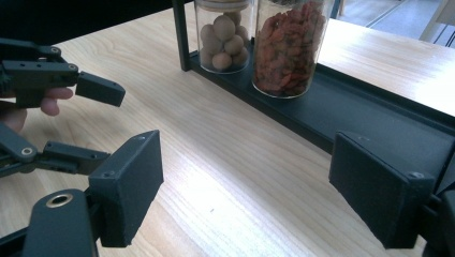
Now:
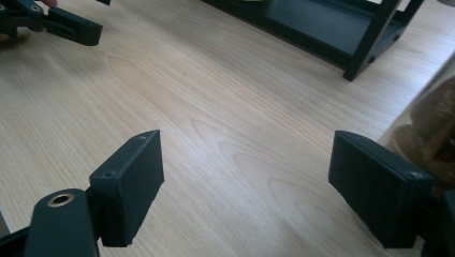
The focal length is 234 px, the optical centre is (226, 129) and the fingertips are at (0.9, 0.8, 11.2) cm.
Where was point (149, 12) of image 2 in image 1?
[164, 103]
